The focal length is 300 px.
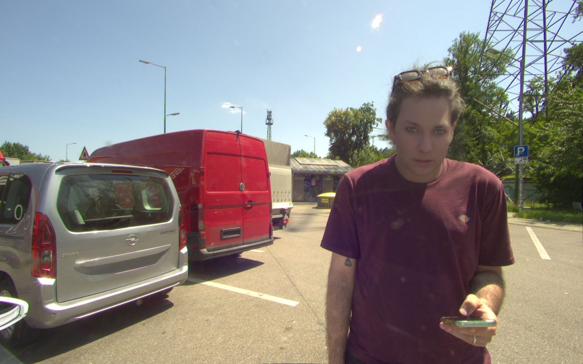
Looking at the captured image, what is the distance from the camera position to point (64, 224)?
9.20 ft

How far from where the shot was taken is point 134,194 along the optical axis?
3.87 m

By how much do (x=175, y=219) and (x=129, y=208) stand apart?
2.11 feet

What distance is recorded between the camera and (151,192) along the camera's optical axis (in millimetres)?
3660

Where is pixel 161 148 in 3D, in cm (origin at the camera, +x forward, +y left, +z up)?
(562, 245, 70)

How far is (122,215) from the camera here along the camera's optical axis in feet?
10.6

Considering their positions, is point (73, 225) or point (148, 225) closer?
point (73, 225)

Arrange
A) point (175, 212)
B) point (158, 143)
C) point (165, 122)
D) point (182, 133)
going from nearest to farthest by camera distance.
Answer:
1. point (175, 212)
2. point (182, 133)
3. point (158, 143)
4. point (165, 122)

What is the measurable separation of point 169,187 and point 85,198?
0.93 meters

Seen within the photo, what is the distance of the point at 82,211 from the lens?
316 cm

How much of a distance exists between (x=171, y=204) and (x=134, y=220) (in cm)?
53

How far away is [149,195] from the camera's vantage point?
3.66m

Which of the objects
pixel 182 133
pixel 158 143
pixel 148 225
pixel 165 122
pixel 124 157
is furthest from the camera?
pixel 165 122

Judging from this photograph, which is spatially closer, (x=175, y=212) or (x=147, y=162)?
(x=175, y=212)

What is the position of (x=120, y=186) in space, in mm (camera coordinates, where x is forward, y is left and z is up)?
(3277, 1882, 16)

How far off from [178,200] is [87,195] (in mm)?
1037

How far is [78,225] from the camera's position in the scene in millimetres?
2871

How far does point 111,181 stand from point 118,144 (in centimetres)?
409

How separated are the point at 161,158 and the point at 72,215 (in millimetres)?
2708

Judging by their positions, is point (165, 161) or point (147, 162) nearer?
point (165, 161)

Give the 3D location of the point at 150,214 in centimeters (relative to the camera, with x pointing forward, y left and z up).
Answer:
(383, 181, -33)

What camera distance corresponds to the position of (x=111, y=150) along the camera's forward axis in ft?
22.6

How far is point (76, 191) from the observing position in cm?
312
